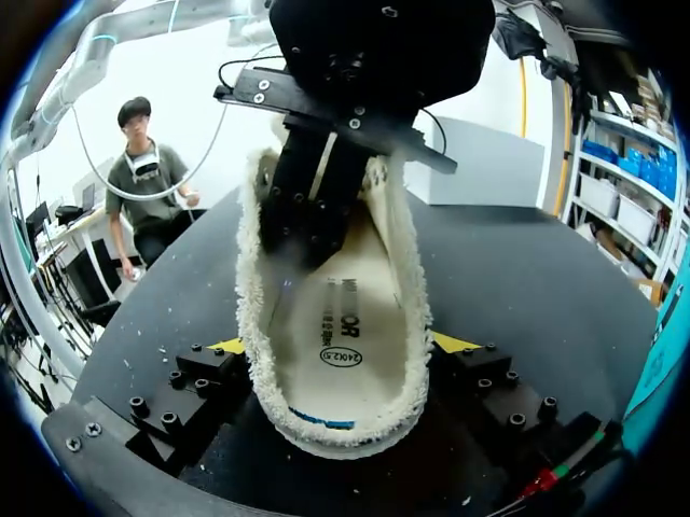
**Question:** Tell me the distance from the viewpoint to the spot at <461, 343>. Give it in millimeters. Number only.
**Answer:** 87

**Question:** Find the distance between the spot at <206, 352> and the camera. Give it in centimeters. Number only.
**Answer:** 7.3

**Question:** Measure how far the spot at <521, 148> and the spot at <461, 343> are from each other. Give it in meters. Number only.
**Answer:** 0.409

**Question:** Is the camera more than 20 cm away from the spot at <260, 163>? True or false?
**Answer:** false

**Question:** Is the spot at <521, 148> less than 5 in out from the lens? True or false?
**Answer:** false

